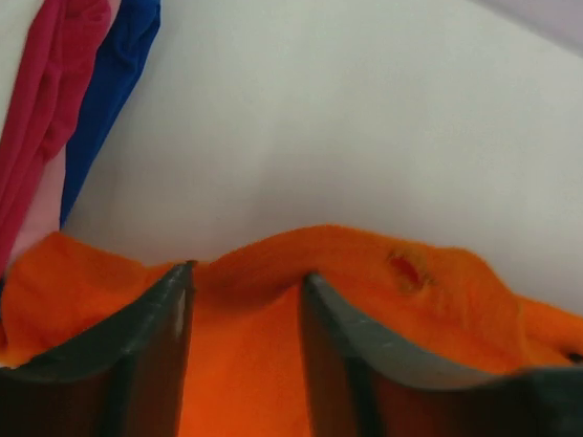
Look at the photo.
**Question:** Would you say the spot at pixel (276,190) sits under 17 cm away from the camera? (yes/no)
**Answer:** no

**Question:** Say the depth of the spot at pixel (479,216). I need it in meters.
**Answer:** 0.342

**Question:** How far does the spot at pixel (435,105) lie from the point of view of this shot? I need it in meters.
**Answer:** 0.330

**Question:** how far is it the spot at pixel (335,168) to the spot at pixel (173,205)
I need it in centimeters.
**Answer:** 10.8

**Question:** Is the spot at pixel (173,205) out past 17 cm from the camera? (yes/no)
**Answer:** yes

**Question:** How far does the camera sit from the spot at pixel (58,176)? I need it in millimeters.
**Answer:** 212

